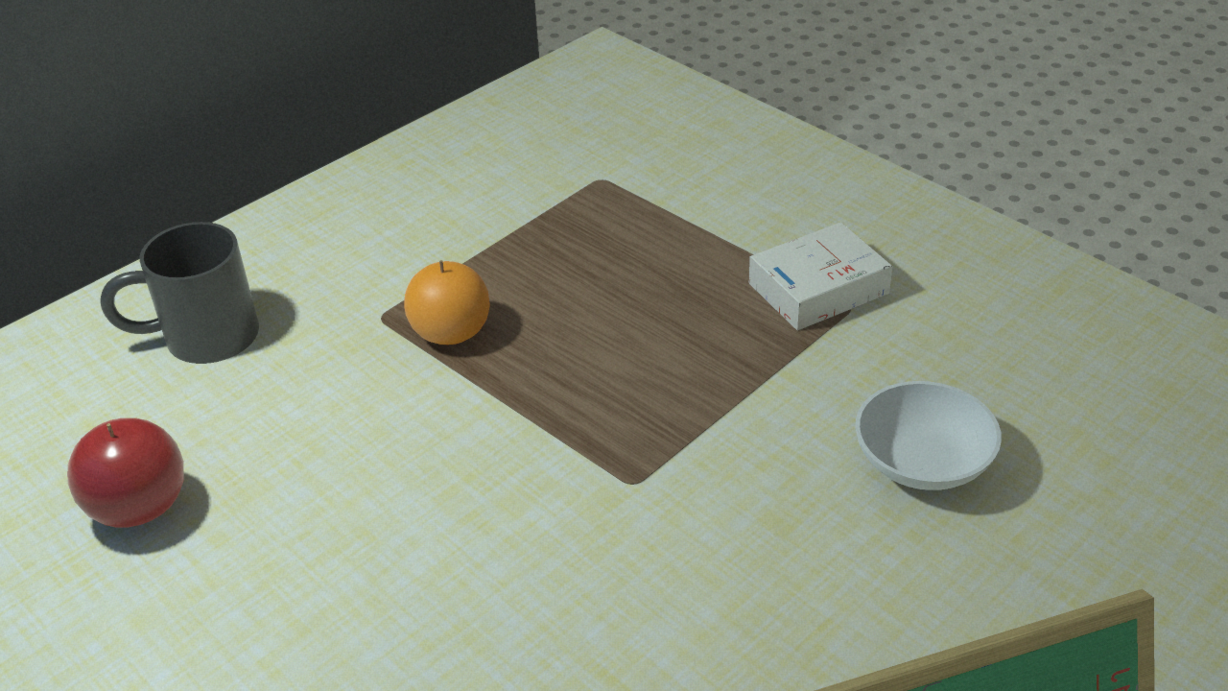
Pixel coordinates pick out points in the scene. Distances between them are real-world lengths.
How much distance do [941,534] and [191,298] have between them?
0.56m

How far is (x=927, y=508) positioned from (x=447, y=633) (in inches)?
12.82

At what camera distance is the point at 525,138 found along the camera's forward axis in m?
1.29

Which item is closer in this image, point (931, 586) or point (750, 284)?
point (931, 586)

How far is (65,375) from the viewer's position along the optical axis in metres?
1.06

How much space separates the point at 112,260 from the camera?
1.30 m

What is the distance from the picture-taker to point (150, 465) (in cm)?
91.1

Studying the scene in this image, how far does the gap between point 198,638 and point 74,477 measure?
0.452ft

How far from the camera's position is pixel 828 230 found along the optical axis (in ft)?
3.67

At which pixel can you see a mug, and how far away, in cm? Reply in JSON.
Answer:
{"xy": [194, 303], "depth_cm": 103.2}

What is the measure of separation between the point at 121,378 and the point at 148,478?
177 millimetres

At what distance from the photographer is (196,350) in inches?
41.79

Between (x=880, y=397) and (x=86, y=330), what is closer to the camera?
(x=880, y=397)

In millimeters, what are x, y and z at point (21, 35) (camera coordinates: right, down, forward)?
(-480, -251, 1137)

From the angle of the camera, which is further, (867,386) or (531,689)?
(867,386)

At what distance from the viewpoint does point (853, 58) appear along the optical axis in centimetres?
269.2

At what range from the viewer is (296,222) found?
1.21 m

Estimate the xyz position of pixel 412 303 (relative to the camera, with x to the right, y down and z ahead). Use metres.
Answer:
(-0.150, -0.031, 1.045)
